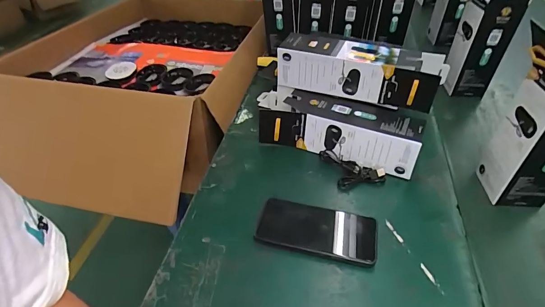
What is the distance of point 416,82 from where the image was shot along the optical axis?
52.8 cm

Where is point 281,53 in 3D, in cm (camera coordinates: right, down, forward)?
(1.5, -17.5, 58.7)

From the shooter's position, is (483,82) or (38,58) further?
(38,58)

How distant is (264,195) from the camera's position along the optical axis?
52.5cm

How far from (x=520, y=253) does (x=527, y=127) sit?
0.184 m

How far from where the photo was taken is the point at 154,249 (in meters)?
1.647

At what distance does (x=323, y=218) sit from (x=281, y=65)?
290 mm

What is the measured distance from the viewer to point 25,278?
0.300m

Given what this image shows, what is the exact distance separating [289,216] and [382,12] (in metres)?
0.568

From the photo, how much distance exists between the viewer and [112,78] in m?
0.916

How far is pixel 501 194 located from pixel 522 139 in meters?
0.091

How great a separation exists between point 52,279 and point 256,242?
236 mm

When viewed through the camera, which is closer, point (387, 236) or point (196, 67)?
point (387, 236)

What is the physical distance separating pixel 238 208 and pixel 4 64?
1.421 m

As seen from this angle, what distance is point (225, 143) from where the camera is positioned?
623mm

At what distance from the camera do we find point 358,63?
1.809 feet

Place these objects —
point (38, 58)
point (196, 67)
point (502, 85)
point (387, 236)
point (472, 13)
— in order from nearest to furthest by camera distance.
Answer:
point (387, 236) < point (472, 13) < point (502, 85) < point (196, 67) < point (38, 58)

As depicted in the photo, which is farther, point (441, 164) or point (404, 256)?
point (441, 164)

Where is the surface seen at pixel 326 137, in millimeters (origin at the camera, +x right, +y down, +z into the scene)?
(93, -28, 571)

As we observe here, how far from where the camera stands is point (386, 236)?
0.468 m

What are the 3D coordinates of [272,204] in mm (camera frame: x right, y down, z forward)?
(0, 77, 509)

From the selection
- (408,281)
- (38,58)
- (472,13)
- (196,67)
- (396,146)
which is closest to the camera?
(408,281)

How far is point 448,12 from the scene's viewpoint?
0.913 m
